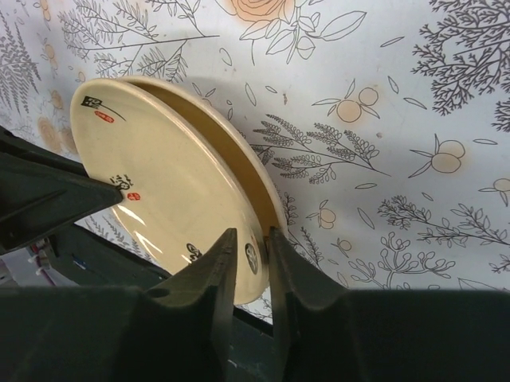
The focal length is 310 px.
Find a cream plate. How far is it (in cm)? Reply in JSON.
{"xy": [185, 196], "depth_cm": 20.2}
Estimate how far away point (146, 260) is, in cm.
33.1
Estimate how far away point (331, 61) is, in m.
0.142
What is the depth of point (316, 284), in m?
0.081
